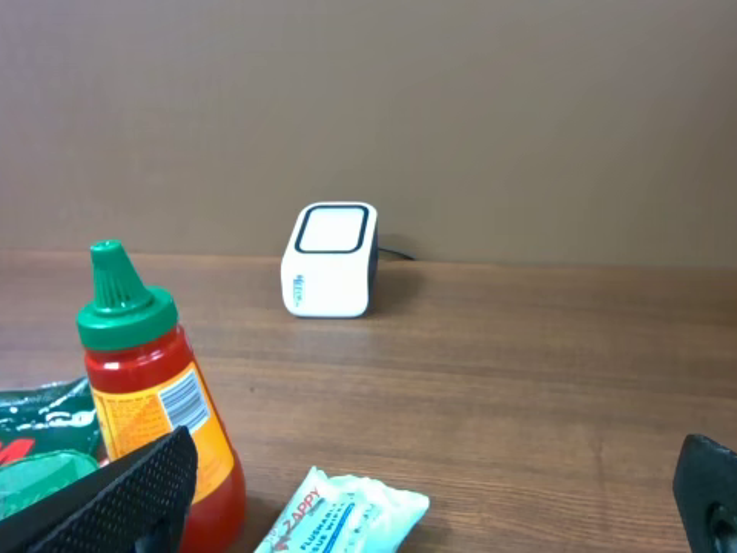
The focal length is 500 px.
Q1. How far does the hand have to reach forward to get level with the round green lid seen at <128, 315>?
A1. 0.12 m

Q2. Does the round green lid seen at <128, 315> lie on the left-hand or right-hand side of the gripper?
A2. Left

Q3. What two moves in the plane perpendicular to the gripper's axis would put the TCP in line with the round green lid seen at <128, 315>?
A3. Left 0.14 m, down 0.04 m

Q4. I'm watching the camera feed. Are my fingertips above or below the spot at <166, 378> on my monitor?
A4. Below

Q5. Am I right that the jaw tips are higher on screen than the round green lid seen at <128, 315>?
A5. No

